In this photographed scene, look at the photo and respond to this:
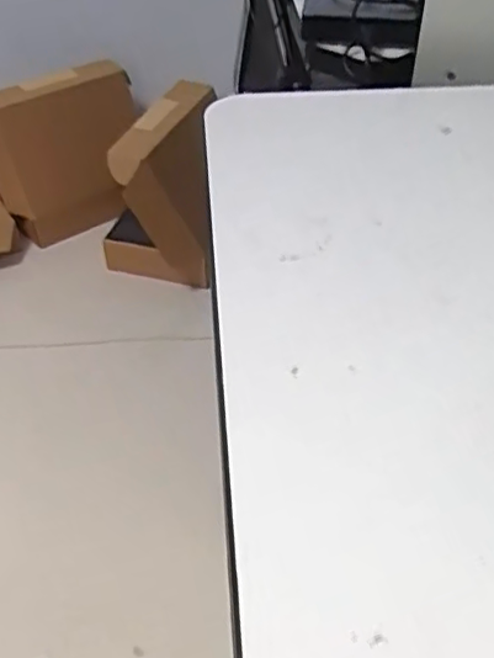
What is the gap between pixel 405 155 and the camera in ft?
1.77

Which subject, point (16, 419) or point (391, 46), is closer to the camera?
point (391, 46)

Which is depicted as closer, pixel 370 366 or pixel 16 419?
pixel 370 366

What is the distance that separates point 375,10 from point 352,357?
46.0cm

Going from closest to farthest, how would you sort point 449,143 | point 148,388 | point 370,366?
point 370,366
point 449,143
point 148,388

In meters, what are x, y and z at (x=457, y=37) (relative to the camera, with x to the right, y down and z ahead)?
(0.191, -0.262, 0.656)

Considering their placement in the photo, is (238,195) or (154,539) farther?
(154,539)

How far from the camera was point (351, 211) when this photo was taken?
1.551ft

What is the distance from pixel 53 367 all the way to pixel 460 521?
125.9 cm

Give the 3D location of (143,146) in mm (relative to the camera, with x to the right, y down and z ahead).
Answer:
(-207, -361, 1419)

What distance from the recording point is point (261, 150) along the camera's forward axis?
526 millimetres

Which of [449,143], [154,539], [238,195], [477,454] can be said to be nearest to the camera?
[477,454]

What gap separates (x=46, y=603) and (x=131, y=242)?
3.123 ft

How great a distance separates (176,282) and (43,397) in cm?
38.8

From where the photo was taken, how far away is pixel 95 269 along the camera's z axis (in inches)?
62.78

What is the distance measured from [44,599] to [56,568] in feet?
0.30

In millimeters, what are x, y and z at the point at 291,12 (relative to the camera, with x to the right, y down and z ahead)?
(50, -360, 830)

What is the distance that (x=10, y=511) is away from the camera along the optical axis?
1.69 m

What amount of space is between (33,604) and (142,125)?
1.21m

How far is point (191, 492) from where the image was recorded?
1.68 metres

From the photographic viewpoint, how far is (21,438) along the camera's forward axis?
1.59 metres

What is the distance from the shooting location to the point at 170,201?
1.45 m

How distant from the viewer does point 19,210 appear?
5.903 ft
